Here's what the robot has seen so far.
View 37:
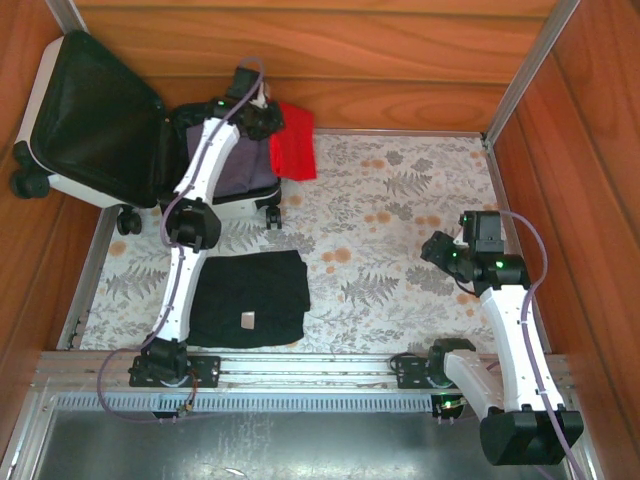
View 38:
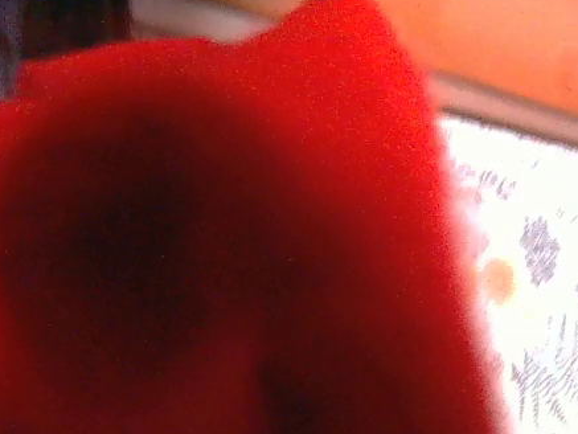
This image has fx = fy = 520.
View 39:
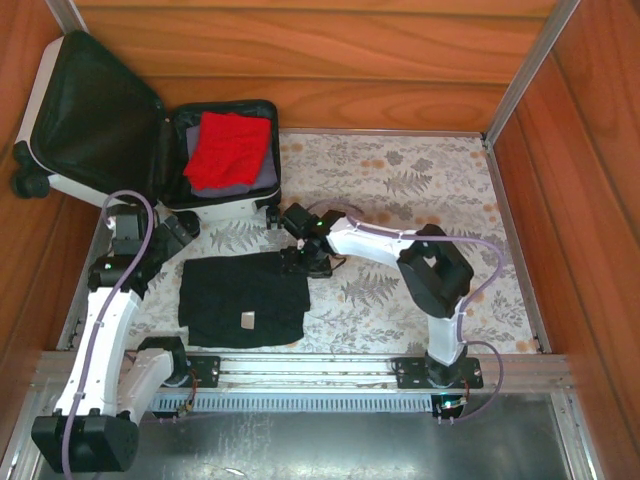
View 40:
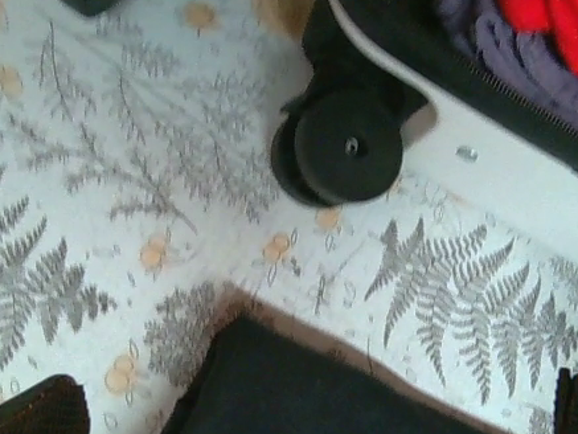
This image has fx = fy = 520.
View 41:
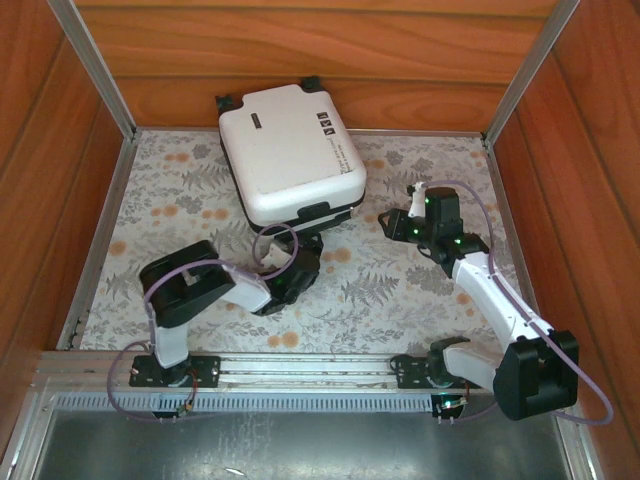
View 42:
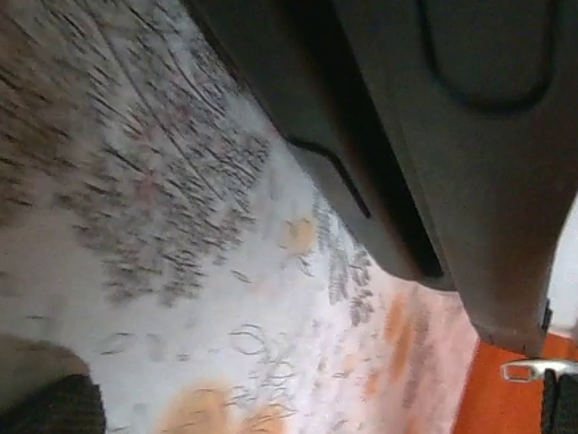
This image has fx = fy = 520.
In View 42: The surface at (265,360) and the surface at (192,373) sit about 0.036 m from each other.
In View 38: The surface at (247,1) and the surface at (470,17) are 0.140 m apart.
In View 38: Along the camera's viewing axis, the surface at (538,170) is 0.429 m out.
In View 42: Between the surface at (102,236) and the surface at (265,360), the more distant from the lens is the surface at (265,360).
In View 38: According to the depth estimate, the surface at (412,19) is 0.324 m from the camera.
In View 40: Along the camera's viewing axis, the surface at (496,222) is 0.320 m out.
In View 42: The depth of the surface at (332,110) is 0.097 m.
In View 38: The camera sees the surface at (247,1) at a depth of 0.303 m.
